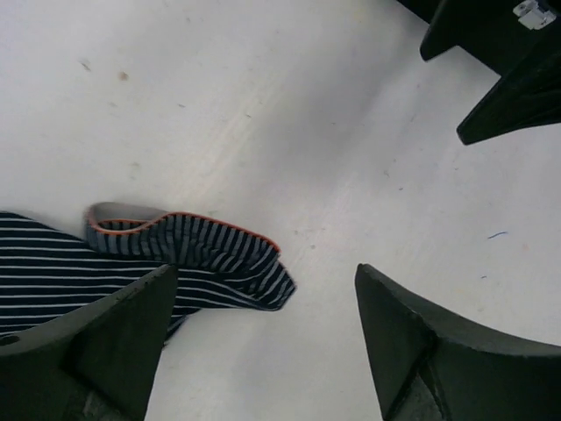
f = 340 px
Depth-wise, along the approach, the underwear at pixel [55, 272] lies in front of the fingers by 45 millimeters.
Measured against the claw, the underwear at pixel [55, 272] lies left.
